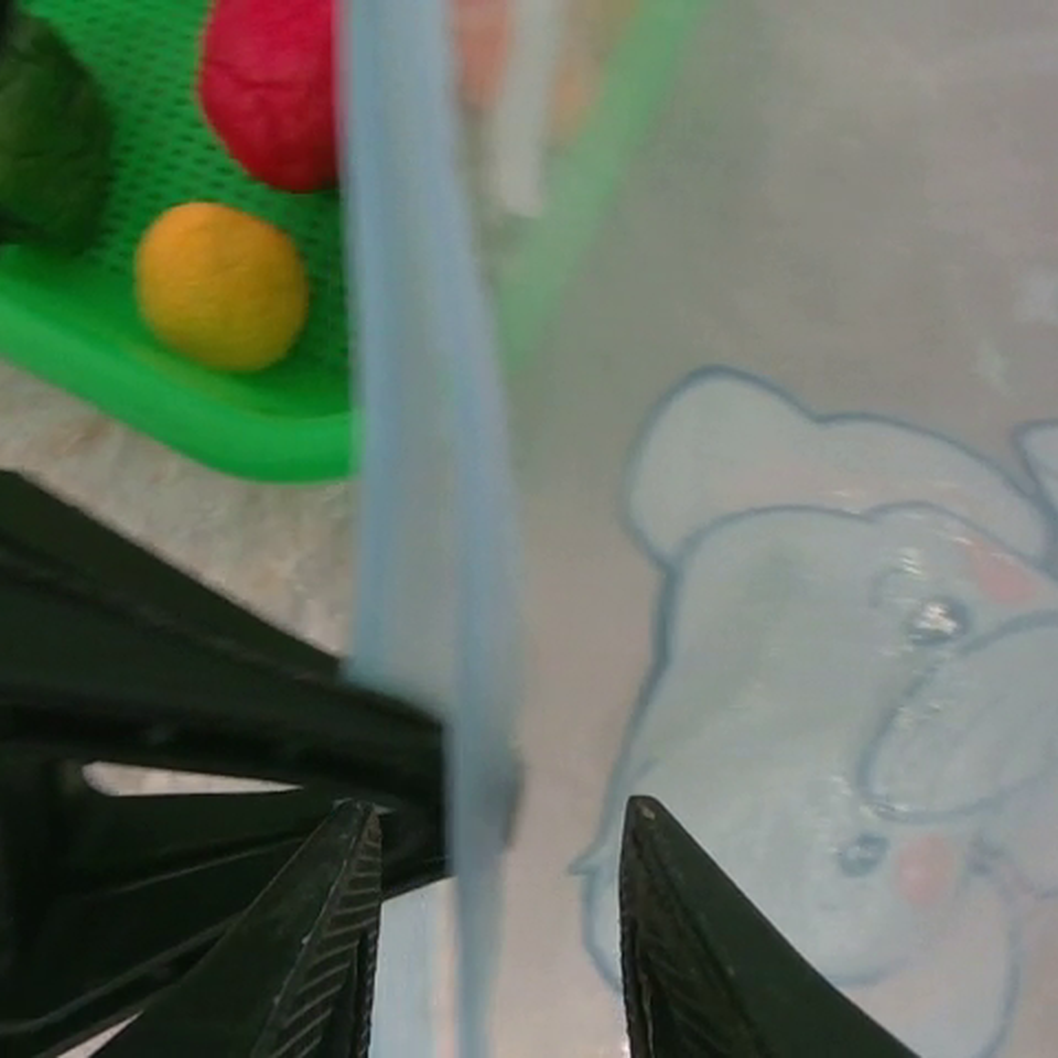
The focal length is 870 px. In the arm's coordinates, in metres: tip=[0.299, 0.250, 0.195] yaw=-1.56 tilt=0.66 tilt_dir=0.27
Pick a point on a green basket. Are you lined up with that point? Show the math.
Green basket: at (210, 413)
Where the gripper would land if lowered vertically: (526, 821)
Error right in the picture ≈ -0.091 m
Error up in the picture ≈ 0.086 m
Picture right, in the arm's axes = (cos(yaw), sin(yaw)) = (cos(-1.56), sin(-1.56)) = (0.011, -1.000)
Picture up, in the arm's axes = (-sin(yaw), cos(yaw)) = (1.000, 0.011)
Move = error right × picture right + error up × picture up = -0.091 × (0.011, -1.000) + 0.086 × (1.000, 0.011) = (0.085, 0.092) m
Target = tip + move = (0.299, 0.250) + (0.085, 0.092) = (0.384, 0.342) m
Distance to move = √(0.085² + 0.092²) = 0.125 m
Lined up (within 0.02 m)? 0.125 ≥ 0.02, so no
